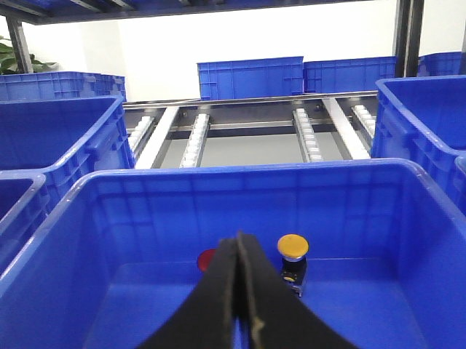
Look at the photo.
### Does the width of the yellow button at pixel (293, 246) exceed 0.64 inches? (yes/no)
yes

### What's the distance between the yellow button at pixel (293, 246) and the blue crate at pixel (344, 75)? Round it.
54 inches

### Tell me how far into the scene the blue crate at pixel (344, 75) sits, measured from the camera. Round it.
64 inches

